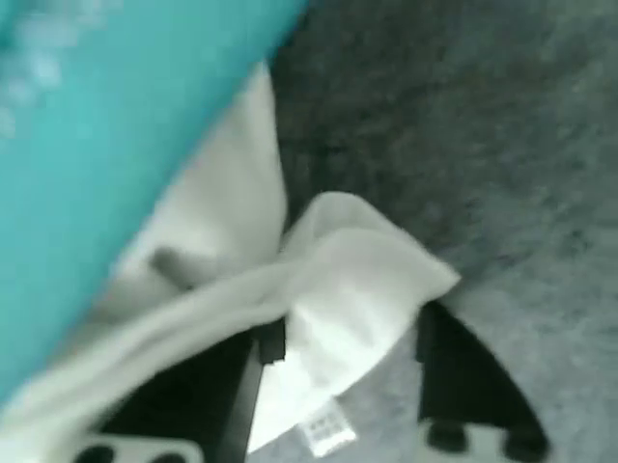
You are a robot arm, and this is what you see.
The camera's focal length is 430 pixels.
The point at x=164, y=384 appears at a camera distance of 116 millimetres.
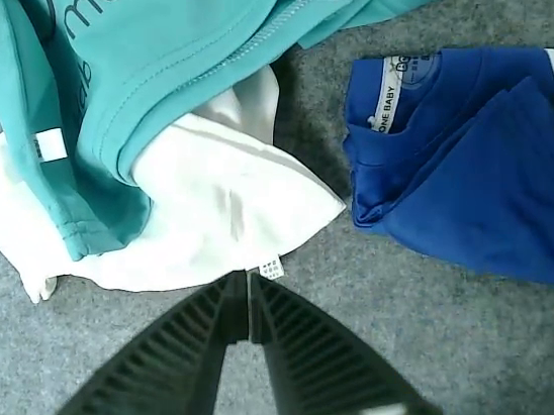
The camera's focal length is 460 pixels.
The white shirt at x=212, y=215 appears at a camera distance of 227 millimetres.
